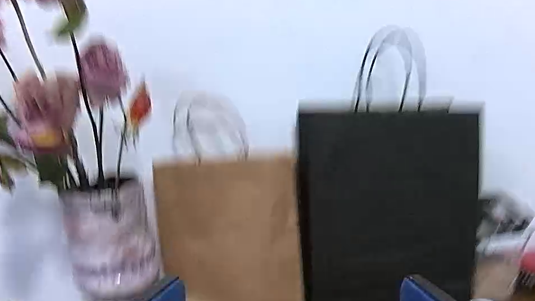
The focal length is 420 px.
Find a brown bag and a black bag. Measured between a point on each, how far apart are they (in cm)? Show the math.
Brown bag: pixel (228, 238), depth ~ 59.3 cm
Black bag: pixel (388, 182), depth ~ 55.7 cm
Offset in the image plane ~ 23.4 cm
Depth offset = 59.3 - 55.7 = 3.6 cm
Distance = sqrt(offset in the image plane**2 + depth offset**2) = sqrt(23.4**2 + 3.6**2) = 23.7 cm
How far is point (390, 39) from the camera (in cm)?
62.7
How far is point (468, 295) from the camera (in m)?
0.60
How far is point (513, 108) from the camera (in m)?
0.68
